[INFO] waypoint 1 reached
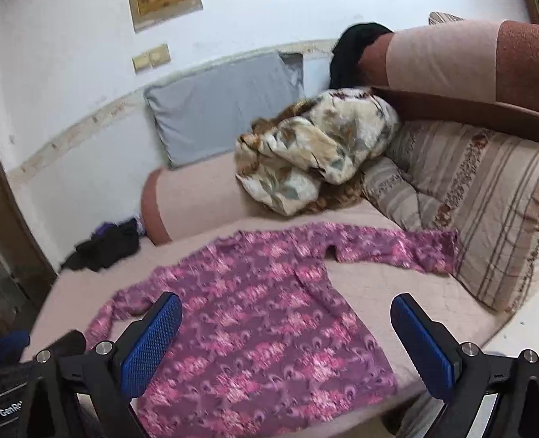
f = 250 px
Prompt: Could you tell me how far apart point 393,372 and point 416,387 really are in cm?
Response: Somewhere around 5.5 centimetres.

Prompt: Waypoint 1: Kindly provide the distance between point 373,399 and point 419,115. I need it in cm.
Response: It comes to 76.6 centimetres.

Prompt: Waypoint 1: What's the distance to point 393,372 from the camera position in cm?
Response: Maybe 32.2 centimetres.

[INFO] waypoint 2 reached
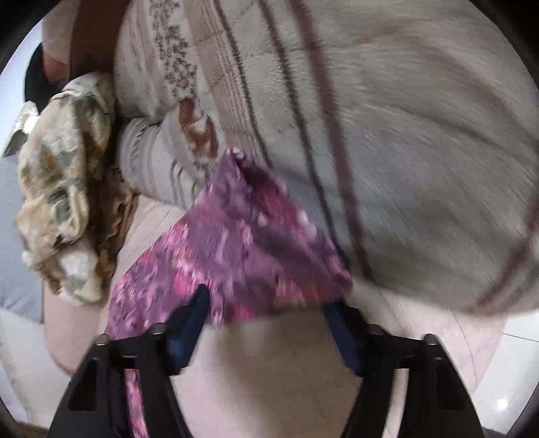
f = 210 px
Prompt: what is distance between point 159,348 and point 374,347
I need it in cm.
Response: It's about 8.0 centimetres.

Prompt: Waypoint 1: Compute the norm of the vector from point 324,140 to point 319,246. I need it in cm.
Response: That's roughly 34.3 centimetres.

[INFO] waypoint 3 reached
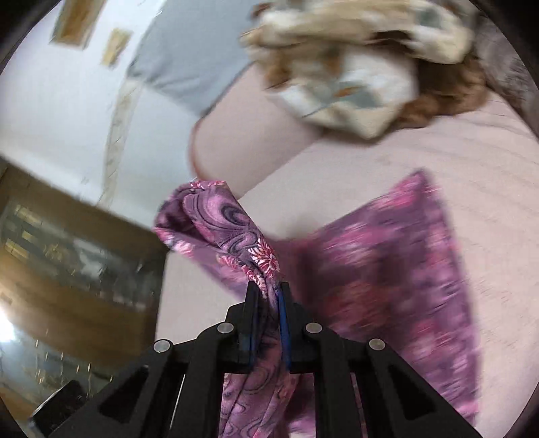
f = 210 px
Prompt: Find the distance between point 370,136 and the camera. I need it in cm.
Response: It's about 28.6 centimetres away.

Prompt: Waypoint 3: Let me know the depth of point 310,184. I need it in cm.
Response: 39.5 centimetres or so.

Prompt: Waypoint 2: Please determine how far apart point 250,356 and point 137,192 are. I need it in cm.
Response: Just about 39.0 centimetres.

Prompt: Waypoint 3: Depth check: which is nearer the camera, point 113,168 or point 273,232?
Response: Pretty sure it's point 273,232.

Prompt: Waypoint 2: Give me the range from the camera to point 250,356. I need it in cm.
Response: About 11.9 centimetres.

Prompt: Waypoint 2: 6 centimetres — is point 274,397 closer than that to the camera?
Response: No.

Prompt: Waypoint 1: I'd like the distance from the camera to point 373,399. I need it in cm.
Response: 30.2 centimetres, roughly.

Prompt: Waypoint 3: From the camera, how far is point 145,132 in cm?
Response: It's about 77.5 centimetres away.

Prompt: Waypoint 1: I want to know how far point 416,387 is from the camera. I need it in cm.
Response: The depth is 29.8 centimetres.

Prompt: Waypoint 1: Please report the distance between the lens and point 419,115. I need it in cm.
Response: Close to 64.0 centimetres.

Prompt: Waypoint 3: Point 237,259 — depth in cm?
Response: Close to 14.1 centimetres.

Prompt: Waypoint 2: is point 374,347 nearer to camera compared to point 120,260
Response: Yes.

